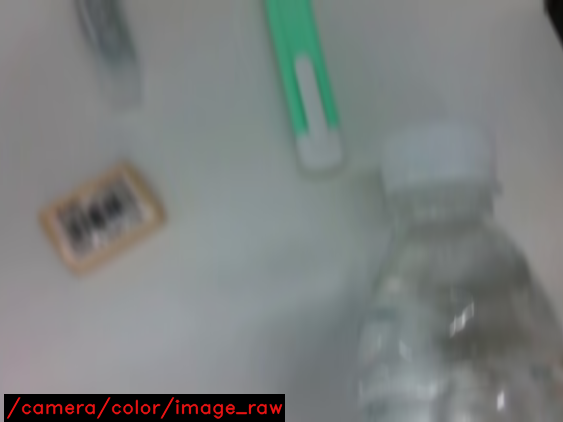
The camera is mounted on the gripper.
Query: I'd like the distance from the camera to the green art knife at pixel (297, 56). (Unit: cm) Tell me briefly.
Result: Around 20.8 cm.
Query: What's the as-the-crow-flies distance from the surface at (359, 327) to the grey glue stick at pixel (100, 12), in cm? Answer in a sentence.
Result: It's about 13.1 cm.
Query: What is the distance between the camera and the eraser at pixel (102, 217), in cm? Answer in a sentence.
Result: Its depth is about 19.5 cm.
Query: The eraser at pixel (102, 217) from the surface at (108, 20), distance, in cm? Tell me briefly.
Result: About 6.5 cm, straight-line.
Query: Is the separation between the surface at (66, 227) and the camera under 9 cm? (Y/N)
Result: N.
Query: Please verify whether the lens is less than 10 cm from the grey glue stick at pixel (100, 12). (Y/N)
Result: N.
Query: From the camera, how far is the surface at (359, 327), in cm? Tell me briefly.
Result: Somewhere near 19.9 cm.
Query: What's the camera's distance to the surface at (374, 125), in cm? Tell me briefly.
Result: Maybe 21.3 cm.
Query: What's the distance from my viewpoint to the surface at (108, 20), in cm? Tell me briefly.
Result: Estimated at 20.6 cm.
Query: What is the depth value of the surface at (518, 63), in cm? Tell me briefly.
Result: 21.8 cm or so.
